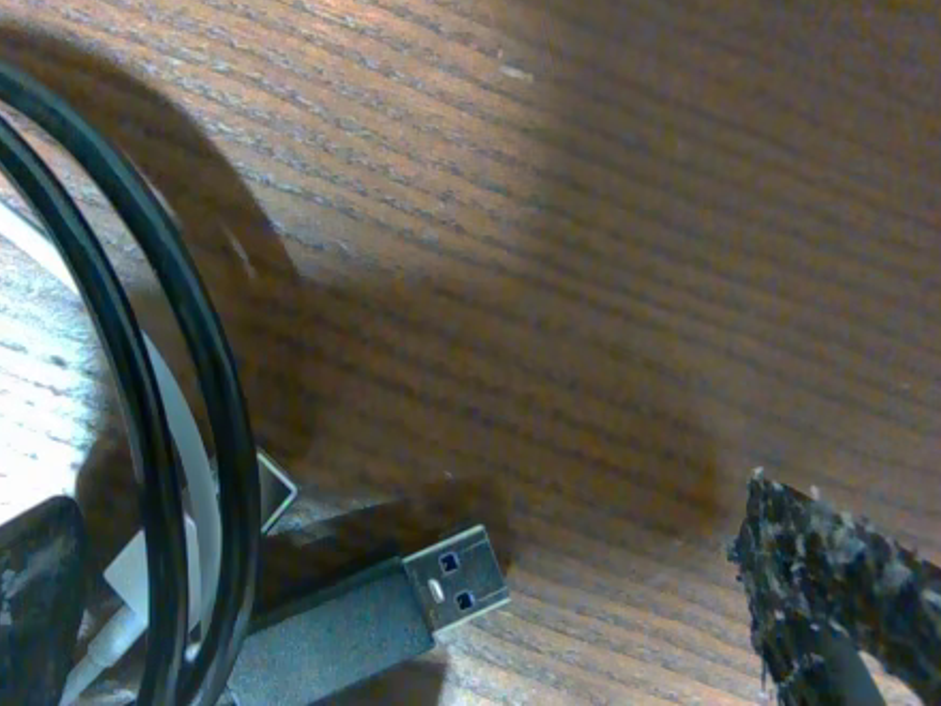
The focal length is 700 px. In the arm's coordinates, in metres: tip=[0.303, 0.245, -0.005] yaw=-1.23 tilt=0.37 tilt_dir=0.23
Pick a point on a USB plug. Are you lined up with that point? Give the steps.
USB plug: pixel (437, 574)
Spot straight below the gripper: (396, 572)
Error right in the picture ≈ 0.005 m
Error up in the picture ≈ 0.000 m
Picture right, in the arm's axes = (cos(yaw), sin(yaw)) = (cos(-1.23), sin(-1.23)) = (0.334, -0.942)
Picture up, in the arm's axes = (-sin(yaw), cos(yaw)) = (0.942, 0.334)
Move = error right · picture right + error up · picture up = 0.005 · (0.334, -0.942) + 0.000 · (0.942, 0.334) = (0.002, -0.005) m
New position = tip + move = (0.303, 0.245) + (0.002, -0.005) = (0.305, 0.240) m
Length of the move = √(0.002² + (-0.005)²) = 0.005 m
Lined up (within 0.02 m)? 0.005 < 0.02, so yes
